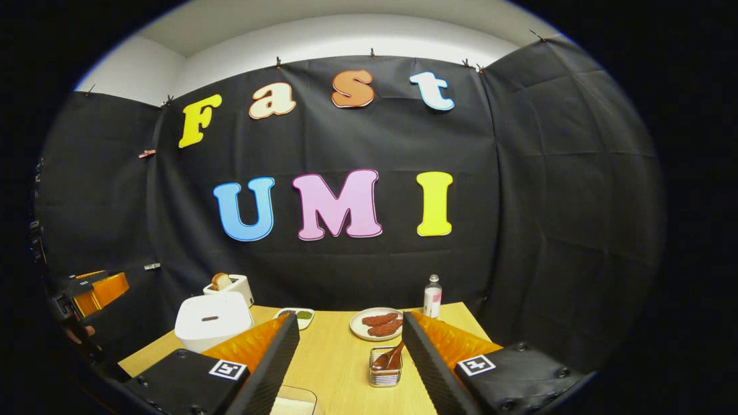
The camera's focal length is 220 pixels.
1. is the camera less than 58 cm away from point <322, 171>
nope
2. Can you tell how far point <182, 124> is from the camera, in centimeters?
Maybe 72.8 cm.
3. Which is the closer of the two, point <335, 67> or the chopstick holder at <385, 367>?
the chopstick holder at <385, 367>
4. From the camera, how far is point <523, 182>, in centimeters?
Looks like 80.3 cm.
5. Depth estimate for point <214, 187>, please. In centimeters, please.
81.4 cm, roughly.
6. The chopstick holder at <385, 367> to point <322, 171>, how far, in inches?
Just about 32.3 in.
